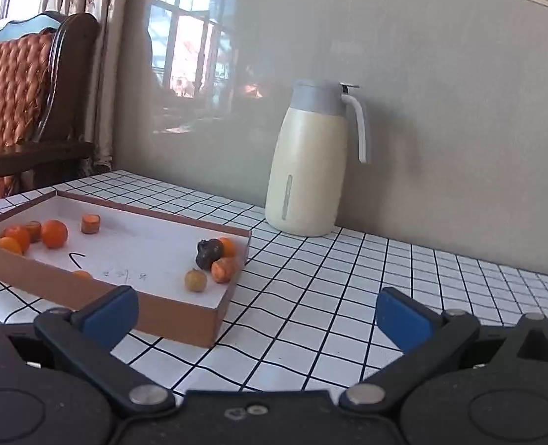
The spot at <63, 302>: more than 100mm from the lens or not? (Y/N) Y
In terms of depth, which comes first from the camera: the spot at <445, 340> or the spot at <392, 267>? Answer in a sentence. The spot at <445, 340> is closer to the camera.
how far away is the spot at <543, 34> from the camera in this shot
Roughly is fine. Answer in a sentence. Its depth is about 522mm.
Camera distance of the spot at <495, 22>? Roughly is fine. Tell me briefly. 555mm.
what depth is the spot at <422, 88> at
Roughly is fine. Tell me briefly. About 647mm from the camera.
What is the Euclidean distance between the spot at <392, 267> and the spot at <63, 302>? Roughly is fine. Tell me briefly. Estimated: 485mm.
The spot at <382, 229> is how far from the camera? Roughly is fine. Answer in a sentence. It's 744mm away.
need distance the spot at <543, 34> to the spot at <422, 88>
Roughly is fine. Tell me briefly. roughly 305mm
